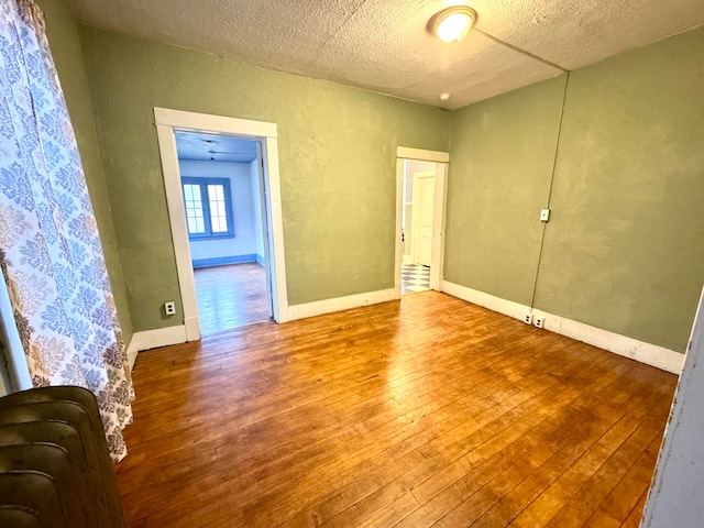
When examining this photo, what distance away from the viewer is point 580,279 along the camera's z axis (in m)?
2.72

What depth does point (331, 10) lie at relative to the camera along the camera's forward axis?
1.84 m

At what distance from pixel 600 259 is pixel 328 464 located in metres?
2.87

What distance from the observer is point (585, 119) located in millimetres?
2547

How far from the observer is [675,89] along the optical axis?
207cm

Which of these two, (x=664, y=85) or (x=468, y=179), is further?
(x=468, y=179)

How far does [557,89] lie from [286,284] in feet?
11.0

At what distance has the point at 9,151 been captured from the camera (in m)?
0.92

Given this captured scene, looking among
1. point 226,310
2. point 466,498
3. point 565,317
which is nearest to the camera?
point 466,498

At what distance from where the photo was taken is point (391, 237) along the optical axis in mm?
3703

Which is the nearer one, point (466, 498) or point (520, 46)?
point (466, 498)

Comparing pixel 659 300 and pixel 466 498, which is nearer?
pixel 466 498

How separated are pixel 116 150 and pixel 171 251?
89 centimetres

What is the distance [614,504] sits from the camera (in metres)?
1.25

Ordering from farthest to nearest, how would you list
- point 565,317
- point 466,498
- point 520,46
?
point 565,317 → point 520,46 → point 466,498

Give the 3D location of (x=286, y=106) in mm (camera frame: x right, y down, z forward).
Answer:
(-653, -1574, 2793)

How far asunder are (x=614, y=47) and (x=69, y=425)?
3.84 m

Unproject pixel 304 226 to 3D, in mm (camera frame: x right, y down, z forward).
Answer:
(-531, -421, 3109)

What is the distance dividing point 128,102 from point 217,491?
2.77 meters

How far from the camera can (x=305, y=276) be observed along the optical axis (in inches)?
127

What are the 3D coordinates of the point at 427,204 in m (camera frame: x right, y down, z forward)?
(1.58, -1.26, 5.89)

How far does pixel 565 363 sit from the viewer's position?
2354mm

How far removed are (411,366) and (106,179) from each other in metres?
2.89
